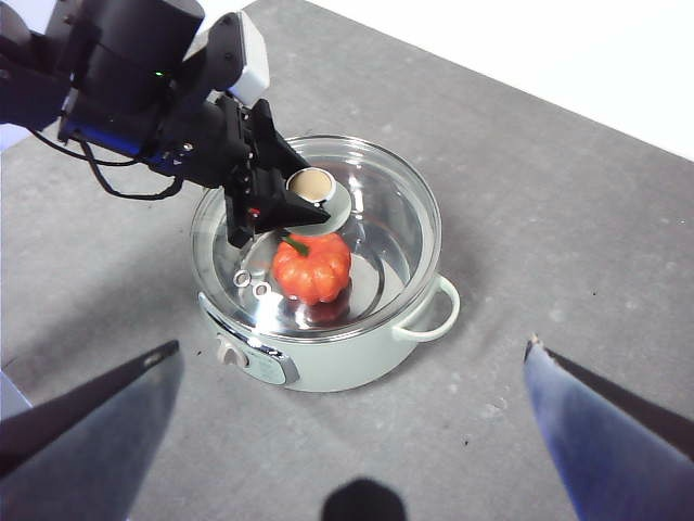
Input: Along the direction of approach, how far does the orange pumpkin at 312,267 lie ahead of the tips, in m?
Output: 0.330 m.
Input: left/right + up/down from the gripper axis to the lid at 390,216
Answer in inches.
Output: Right by 1.6 in / down by 3.0 in.
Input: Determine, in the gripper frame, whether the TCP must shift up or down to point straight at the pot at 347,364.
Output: Down.
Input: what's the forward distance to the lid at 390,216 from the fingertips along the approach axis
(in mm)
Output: 399 mm.
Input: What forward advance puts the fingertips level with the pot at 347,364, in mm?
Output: 262 mm.
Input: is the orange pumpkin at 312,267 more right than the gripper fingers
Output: No.
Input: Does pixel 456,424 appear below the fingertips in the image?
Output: Yes.
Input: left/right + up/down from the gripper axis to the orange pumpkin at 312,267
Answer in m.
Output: Left by 0.041 m / down by 0.110 m.
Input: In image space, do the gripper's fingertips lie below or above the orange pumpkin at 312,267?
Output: Below.
